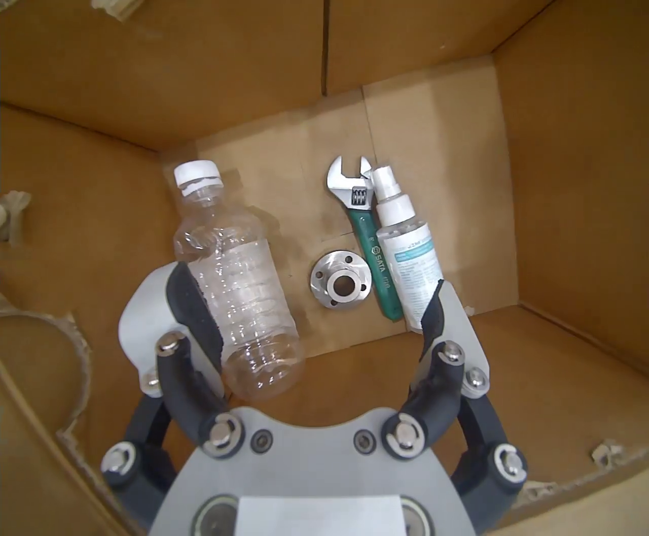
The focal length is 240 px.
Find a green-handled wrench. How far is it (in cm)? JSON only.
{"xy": [355, 192], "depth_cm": 20.1}
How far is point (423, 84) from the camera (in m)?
0.188
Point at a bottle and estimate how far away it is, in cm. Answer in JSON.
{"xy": [221, 242], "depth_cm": 16.6}
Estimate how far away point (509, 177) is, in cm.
20.5
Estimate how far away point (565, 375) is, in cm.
14.2
